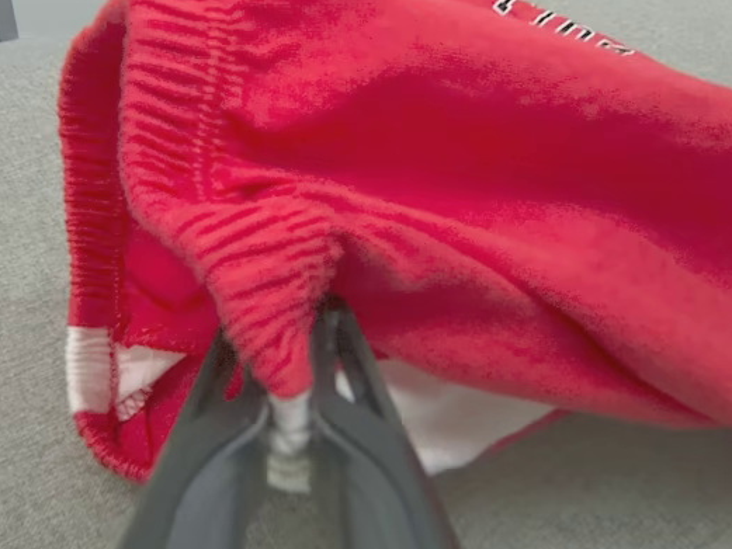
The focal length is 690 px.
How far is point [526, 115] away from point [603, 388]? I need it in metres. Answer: 0.058
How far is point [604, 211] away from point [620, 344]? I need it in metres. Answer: 0.028
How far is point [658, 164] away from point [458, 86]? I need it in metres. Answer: 0.050
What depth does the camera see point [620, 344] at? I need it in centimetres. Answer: 14.5
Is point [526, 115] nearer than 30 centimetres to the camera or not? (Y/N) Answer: Y
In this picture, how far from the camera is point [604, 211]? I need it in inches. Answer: 6.0
